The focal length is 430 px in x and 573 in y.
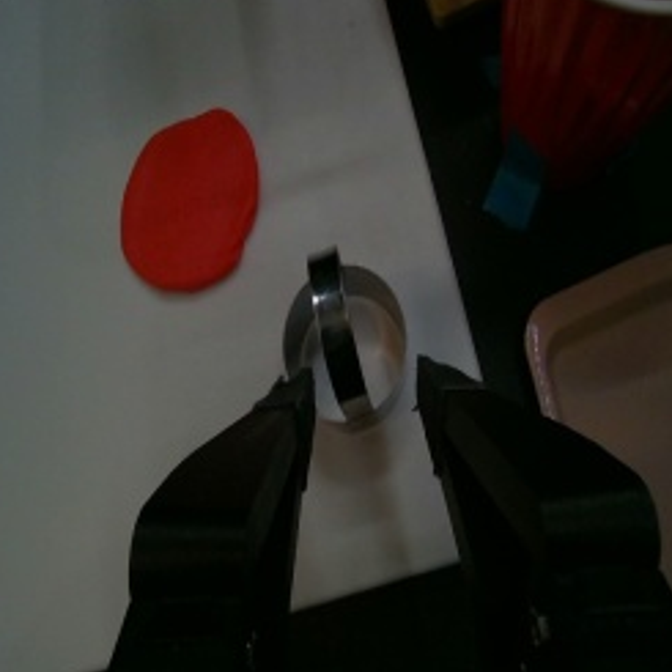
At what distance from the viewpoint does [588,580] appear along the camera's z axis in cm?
7.0

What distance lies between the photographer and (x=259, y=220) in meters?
0.235

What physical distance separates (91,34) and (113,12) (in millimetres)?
19

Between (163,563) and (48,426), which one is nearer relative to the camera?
(163,563)

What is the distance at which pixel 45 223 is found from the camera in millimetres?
261

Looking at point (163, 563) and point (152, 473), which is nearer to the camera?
point (163, 563)

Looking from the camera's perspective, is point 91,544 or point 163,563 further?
point 91,544

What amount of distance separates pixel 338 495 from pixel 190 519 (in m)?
0.132

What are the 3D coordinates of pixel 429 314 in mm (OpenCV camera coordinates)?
(45, -8, 209)

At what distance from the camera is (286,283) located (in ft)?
0.736

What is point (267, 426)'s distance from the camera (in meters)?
0.101

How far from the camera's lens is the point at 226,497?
0.077m

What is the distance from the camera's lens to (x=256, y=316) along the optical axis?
223 millimetres

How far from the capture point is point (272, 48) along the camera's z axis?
10.26 inches

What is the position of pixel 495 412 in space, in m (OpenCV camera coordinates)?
(0.037, 0.013, 0.099)

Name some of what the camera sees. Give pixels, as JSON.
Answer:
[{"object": "cutter", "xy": [349, 338]}]

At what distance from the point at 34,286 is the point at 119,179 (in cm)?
6.8

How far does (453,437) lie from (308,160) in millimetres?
165
